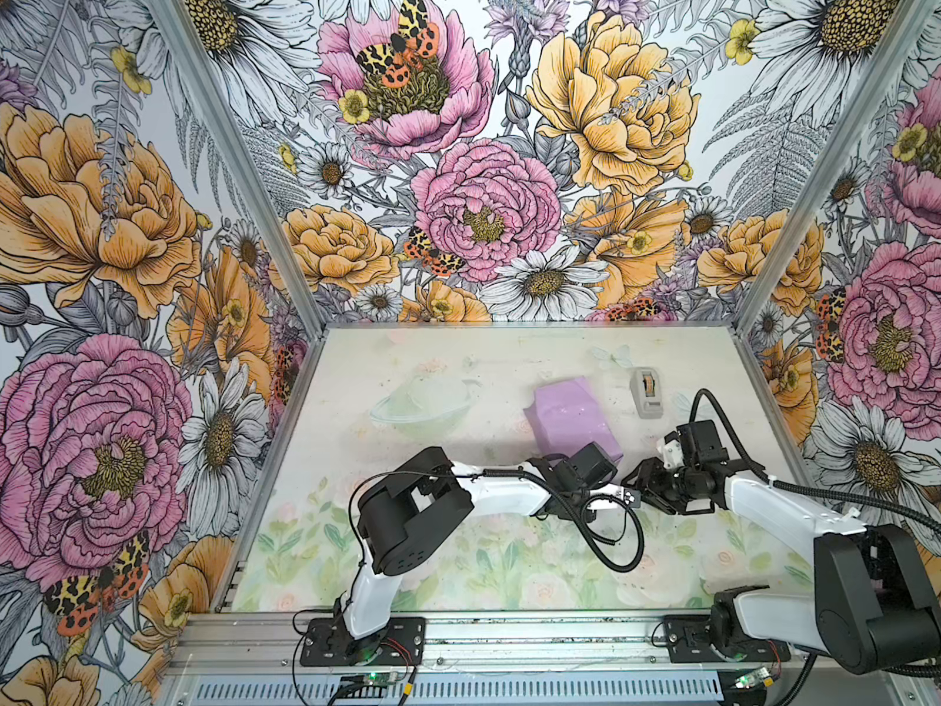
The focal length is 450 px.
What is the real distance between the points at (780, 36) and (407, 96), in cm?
67.6
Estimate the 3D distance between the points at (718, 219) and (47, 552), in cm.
130.0
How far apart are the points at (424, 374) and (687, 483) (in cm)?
66.9
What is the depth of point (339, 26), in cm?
77.0
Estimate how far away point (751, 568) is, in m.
0.837
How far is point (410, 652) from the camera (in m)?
0.733
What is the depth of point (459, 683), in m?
0.716
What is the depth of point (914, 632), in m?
0.423
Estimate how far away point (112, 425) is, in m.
0.633
